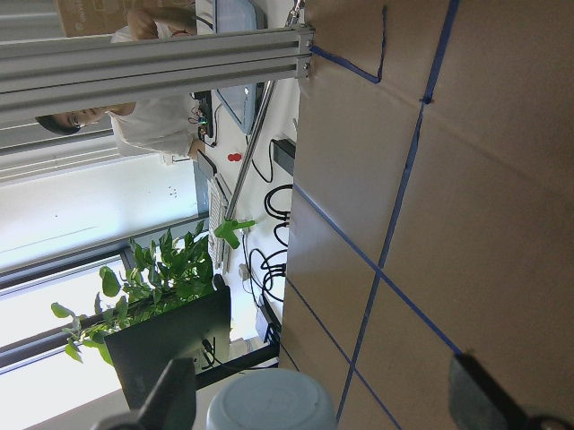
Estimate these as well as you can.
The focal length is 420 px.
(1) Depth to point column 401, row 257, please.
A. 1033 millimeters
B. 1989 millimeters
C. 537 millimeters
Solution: C.
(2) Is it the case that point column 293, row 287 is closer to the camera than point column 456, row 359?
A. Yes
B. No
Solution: B.
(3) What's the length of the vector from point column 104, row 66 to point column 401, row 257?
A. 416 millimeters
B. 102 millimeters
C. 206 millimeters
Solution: A.
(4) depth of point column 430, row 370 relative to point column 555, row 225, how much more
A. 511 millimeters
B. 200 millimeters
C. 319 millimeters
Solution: B.
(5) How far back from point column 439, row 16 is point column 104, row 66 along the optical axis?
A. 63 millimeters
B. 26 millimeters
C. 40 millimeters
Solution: A.
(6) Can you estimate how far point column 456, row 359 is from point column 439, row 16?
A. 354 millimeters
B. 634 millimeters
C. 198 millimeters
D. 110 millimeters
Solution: A.
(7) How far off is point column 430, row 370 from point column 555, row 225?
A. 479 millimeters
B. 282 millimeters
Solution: B.
